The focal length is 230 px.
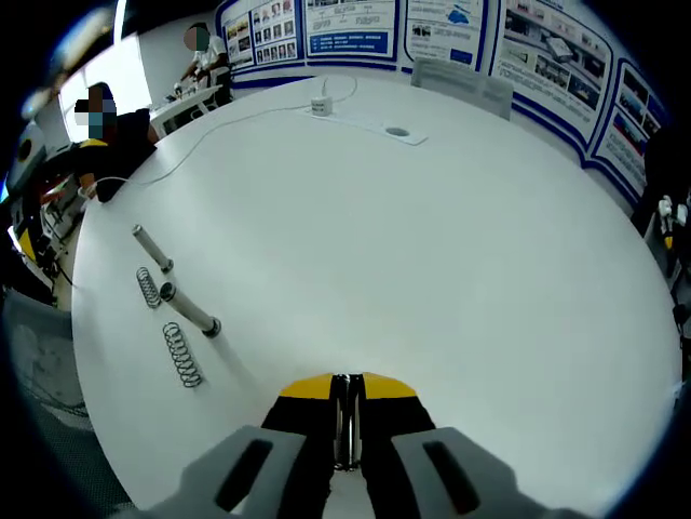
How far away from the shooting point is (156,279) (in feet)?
0.56

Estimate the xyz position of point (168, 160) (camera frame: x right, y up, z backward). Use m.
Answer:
(-0.391, 0.232, -0.337)

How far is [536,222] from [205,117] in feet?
2.89

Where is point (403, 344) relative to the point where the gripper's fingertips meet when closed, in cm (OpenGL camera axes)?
(3.2, 1.1, -1.7)

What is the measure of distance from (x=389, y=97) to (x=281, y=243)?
578 mm

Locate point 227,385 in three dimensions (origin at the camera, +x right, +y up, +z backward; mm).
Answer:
(-82, -79, -123)

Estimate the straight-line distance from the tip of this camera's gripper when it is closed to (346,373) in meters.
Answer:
0.009

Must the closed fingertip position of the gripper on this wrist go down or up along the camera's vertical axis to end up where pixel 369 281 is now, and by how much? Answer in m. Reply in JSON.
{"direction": "up", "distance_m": 0.051}

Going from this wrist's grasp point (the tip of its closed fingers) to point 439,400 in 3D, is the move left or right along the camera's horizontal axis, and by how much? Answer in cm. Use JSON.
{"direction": "right", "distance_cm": 5.3}

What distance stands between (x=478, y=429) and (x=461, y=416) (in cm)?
1.8

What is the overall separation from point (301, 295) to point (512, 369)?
0.556 ft

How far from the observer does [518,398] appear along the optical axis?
0.11m

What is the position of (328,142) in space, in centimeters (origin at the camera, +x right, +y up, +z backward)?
(-3.1, 19.0, -30.7)

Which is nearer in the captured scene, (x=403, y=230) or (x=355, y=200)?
(x=403, y=230)

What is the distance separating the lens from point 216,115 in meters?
0.50

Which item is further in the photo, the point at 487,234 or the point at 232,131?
the point at 232,131

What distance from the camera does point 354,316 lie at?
15.4 cm

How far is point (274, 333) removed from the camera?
0.479 ft

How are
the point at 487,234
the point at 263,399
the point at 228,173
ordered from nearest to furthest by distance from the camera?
the point at 263,399 → the point at 487,234 → the point at 228,173

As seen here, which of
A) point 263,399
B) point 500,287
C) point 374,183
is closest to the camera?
point 263,399

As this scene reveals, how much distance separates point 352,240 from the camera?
19.3 cm

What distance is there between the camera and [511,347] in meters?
0.14

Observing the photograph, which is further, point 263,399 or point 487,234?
point 487,234

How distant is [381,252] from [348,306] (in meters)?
0.06

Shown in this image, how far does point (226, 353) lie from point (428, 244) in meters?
0.18

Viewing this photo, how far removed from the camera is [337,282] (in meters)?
0.17

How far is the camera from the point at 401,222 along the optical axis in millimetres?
206
